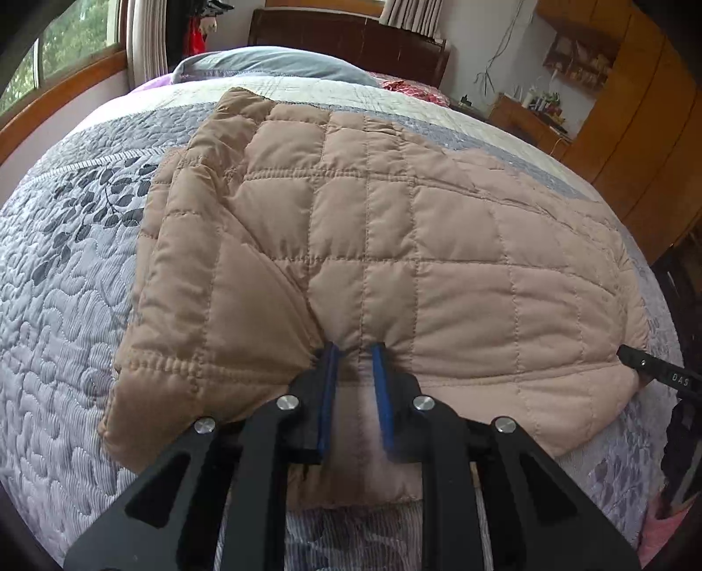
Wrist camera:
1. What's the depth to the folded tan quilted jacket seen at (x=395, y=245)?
That's 13.1 cm.
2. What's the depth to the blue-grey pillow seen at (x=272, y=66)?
That's 57.2 cm.
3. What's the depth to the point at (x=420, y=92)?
That's 121.7 cm.
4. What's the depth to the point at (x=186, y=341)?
That's 8.0 cm.
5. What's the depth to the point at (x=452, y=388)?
That's 11.6 cm.
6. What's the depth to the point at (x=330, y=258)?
That's 12.6 cm.
